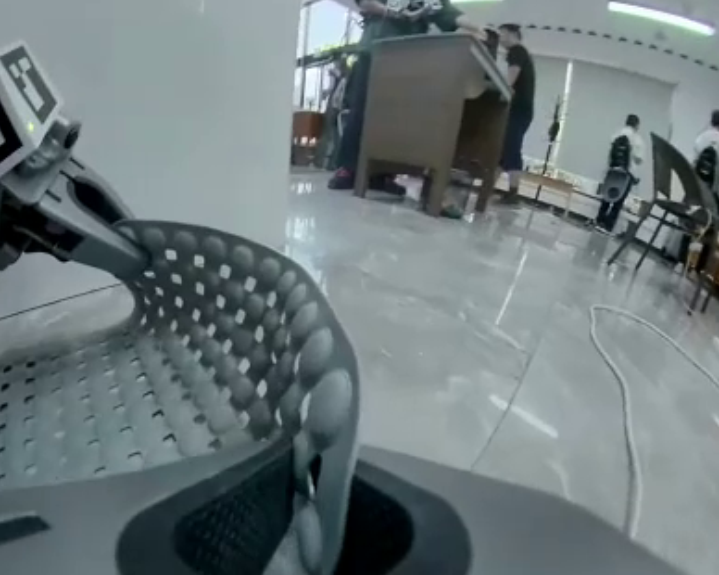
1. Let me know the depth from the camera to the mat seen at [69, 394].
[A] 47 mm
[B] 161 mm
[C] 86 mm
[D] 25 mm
[B] 161 mm
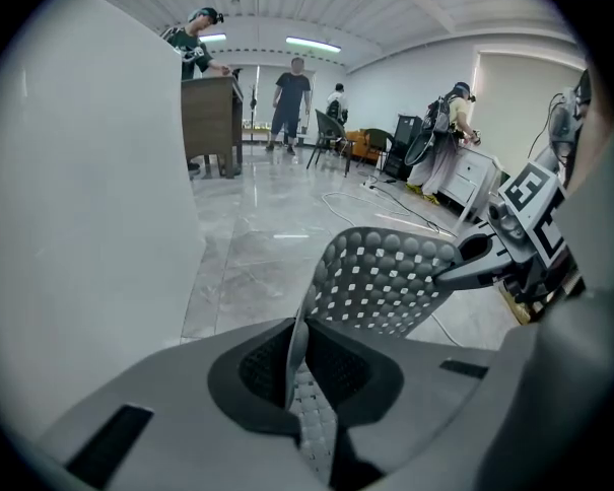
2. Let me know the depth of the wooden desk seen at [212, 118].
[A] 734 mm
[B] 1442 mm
[A] 734 mm
